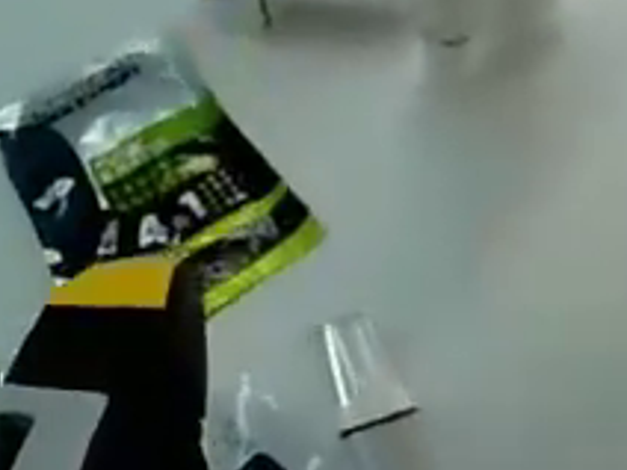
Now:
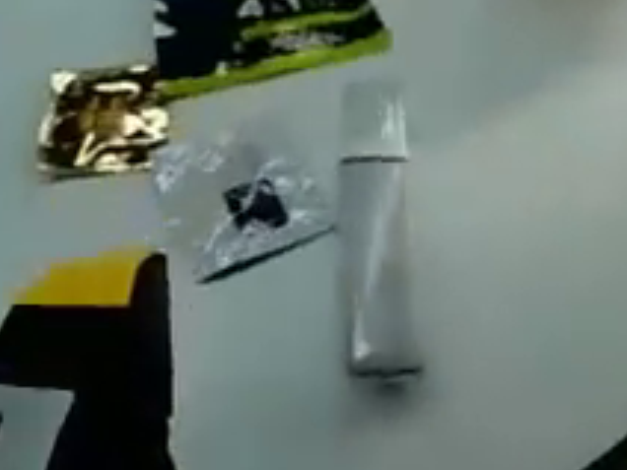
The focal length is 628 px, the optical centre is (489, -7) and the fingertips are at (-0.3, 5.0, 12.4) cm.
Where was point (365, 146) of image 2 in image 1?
[363, 409]
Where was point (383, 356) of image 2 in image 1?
out of view
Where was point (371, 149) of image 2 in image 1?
[370, 411]
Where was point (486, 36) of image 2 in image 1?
[422, 179]
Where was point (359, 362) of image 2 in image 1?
out of view
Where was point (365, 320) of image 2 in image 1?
out of view
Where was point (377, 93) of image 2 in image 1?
[346, 329]
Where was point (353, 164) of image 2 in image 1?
[357, 434]
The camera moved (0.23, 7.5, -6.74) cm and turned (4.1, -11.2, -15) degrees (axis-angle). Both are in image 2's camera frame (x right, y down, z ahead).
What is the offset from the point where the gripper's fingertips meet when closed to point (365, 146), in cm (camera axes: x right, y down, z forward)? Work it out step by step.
In image 1: (363, 409)
Lens distortion: too large to triangulate
Estimated depth ≈ 23.4 cm
Right of the camera ≈ -4.8 cm
Down from the camera ≈ 5.9 cm
Offset = (right, down, depth) − fingertips = (-4.8, 5.9, 23.4) − (-0.3, 5.0, 12.4) = (-4.5, 0.9, 11.0) cm
If I closed now, would that point be between the fingertips? no
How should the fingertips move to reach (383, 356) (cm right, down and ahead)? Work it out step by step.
In image 1: out of view, so can't triangulate
Estimated depth ≈ 17.2 cm
Right of the camera ≈ -3.4 cm
Down from the camera ≈ 11.5 cm
Offset = (right, down, depth) − fingertips = (-3.4, 11.5, 17.2) − (-0.3, 5.0, 12.4) = (-3.1, 6.5, 4.8) cm
If I closed now, would that point be between the fingertips? no
